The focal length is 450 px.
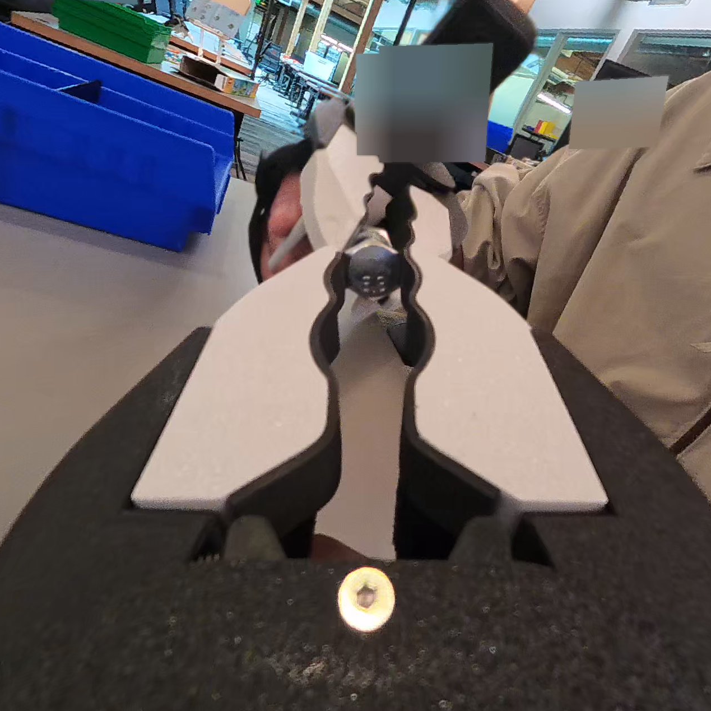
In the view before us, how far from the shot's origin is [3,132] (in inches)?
12.34

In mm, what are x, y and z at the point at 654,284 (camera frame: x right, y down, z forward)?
(234, -58, 336)

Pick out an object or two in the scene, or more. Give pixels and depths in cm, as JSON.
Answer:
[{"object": "blue bin", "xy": [40, 143], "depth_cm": 32.1}]

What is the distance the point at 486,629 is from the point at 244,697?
24 millimetres

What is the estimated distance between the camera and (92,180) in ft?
1.128

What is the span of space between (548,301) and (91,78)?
1.759 feet

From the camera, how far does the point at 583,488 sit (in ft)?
0.219

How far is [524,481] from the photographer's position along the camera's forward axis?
0.223 feet

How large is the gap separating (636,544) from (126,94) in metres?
0.596

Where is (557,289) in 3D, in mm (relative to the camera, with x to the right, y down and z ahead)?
(195, -68, 420)

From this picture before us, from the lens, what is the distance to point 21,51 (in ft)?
1.432

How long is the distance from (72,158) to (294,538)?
12.47 inches

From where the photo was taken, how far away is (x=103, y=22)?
1.307 metres

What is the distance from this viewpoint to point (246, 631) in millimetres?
52

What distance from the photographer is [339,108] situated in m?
0.208
